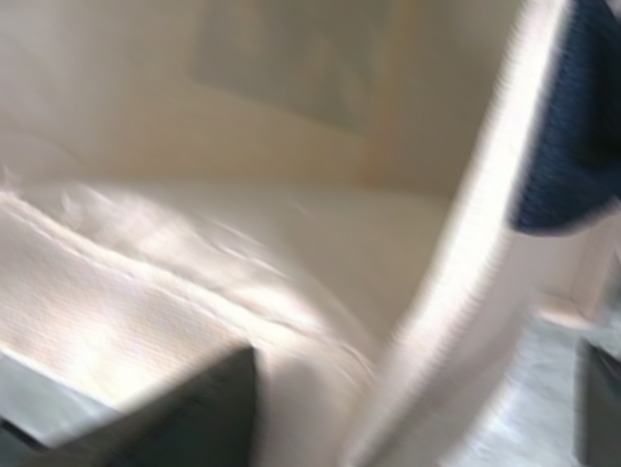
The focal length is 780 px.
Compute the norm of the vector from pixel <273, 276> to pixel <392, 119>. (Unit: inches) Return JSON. {"answer_in": 8.6}
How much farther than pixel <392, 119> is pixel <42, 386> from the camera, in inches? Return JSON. {"answer_in": 4.5}
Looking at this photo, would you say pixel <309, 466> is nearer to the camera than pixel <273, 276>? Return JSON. {"answer": true}
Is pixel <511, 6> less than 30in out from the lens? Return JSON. {"answer": true}
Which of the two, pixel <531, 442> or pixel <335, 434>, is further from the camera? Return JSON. {"answer": "pixel <531, 442>"}
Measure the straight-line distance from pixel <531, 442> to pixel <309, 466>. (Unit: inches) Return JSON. {"answer_in": 9.1}
